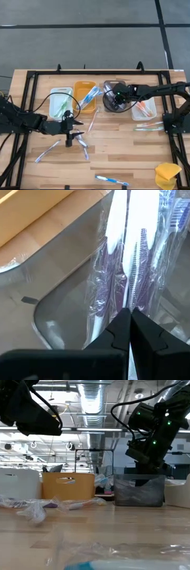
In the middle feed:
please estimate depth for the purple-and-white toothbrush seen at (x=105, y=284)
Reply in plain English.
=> It's 12.1 centimeters away.
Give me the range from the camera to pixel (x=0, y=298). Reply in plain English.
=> Roughly 18.1 centimeters from the viewpoint.
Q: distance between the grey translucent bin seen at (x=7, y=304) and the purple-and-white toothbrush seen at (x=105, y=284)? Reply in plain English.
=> About 11.1 centimeters, straight-line.
